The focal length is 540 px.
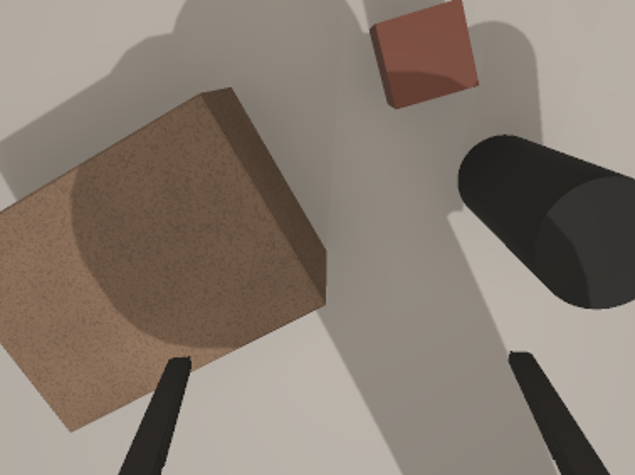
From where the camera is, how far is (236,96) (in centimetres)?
20.6

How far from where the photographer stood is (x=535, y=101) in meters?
0.21

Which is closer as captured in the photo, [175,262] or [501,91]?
[175,262]

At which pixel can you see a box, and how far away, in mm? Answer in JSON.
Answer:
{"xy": [143, 260], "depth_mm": 171}

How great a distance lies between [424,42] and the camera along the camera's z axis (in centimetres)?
17.5

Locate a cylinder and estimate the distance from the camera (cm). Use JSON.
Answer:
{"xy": [570, 220], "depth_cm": 13.3}

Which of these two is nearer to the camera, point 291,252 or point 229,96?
point 291,252

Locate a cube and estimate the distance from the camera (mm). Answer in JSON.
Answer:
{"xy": [424, 54], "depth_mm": 176}

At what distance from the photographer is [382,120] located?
210 mm

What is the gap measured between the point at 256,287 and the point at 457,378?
0.12 metres

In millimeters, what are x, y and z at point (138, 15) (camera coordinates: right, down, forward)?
(-67, -83, 201)

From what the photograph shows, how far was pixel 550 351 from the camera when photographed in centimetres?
23.9

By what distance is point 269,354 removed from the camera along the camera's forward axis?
0.24m

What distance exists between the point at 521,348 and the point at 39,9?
238 mm

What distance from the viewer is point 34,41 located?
0.671 feet

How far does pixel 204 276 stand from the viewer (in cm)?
17.3

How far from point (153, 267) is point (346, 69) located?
102 mm

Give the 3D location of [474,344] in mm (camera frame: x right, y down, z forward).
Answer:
(69, 47, 239)

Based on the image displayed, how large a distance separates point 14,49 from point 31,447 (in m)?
0.18

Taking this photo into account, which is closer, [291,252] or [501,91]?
[291,252]
